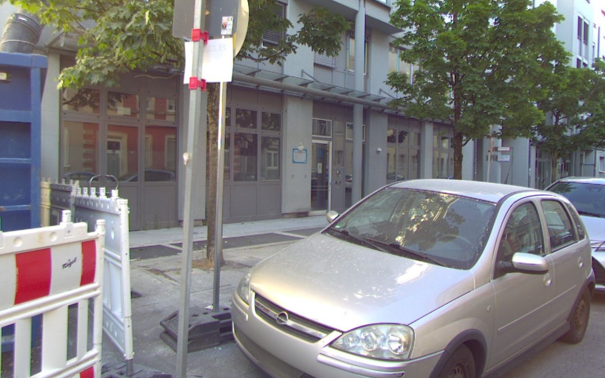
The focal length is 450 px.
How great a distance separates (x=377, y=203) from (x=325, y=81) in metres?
10.8

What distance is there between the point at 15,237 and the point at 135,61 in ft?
11.2

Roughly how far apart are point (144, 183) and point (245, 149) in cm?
484

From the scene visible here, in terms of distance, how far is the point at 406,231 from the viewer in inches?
184

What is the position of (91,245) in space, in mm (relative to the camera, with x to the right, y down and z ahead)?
(-3685, 964, 7752)

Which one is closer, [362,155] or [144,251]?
[144,251]

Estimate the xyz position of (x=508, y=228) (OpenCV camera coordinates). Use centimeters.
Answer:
(156, 29, 360)

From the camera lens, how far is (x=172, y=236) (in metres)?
9.06

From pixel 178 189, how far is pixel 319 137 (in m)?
5.22

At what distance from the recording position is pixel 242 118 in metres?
14.4

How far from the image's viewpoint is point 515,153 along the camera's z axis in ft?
93.9

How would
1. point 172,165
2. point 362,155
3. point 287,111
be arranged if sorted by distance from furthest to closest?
point 362,155 → point 287,111 → point 172,165

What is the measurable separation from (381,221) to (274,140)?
988cm

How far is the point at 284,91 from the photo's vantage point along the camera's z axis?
41.6 ft

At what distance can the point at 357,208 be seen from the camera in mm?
4094

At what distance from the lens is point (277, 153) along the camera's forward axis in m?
13.3

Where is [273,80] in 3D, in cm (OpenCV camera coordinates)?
(-71, -252, 1090)

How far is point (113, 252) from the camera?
6770mm

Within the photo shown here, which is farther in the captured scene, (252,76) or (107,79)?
(252,76)

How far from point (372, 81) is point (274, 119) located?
4.39m

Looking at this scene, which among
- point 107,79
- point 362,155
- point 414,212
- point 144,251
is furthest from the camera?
point 362,155

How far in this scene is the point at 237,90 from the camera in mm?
11724

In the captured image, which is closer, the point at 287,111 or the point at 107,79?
the point at 107,79
